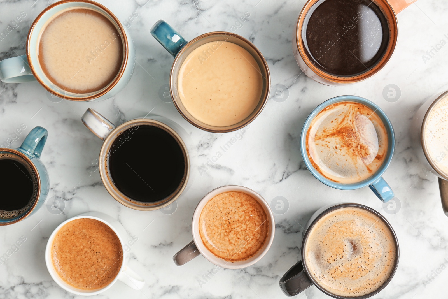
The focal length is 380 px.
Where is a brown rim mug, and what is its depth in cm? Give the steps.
Location: (187, 48)
Endpoints: (153, 26), (261, 110)
Size in pixels = √((261 − 153)² + (110 − 26)²) = 137 px
True size ≈ 11.5 cm
Depth = focal length × true size / size in pixels = 380 × 11.5 / 137 = 31.9 cm
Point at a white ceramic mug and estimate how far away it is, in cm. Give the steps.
Location: (205, 252)
Endpoints: (174, 262), (268, 206)
Size in pixels = √((268 − 174)² + (262 − 206)²) = 109 px
True size ≈ 9.8 cm
Depth = focal length × true size / size in pixels = 380 × 9.8 / 109 = 34.2 cm
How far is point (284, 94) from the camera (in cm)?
37.0
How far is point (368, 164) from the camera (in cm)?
35.9
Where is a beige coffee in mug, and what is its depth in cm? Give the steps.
Location: (80, 50)
Endpoints: (55, 14), (105, 86)
Size in pixels = √((105 − 55)² + (86 − 14)²) = 88 px
True size ≈ 7.5 cm
Depth = focal length × true size / size in pixels = 380 × 7.5 / 88 = 32.4 cm
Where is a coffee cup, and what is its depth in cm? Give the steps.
Location: (221, 85)
Endpoints: (154, 25), (257, 115)
Size in pixels = √((257 − 154)² + (115 − 25)²) = 137 px
True size ≈ 11.9 cm
Depth = focal length × true size / size in pixels = 380 × 11.9 / 137 = 33.0 cm
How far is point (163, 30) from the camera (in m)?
0.311
